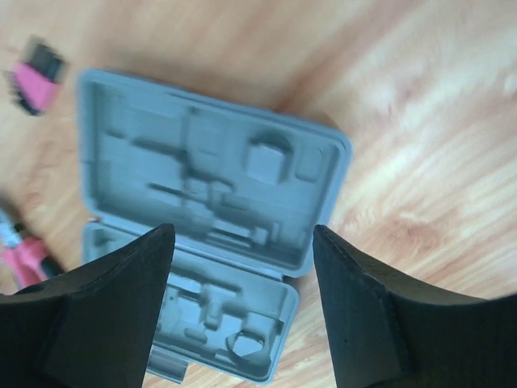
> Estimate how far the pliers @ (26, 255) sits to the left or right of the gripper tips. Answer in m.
0.226m to the left
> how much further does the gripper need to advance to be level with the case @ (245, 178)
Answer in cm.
8.4cm
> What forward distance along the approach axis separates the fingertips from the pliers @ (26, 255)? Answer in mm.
73mm
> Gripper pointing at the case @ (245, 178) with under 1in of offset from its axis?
no
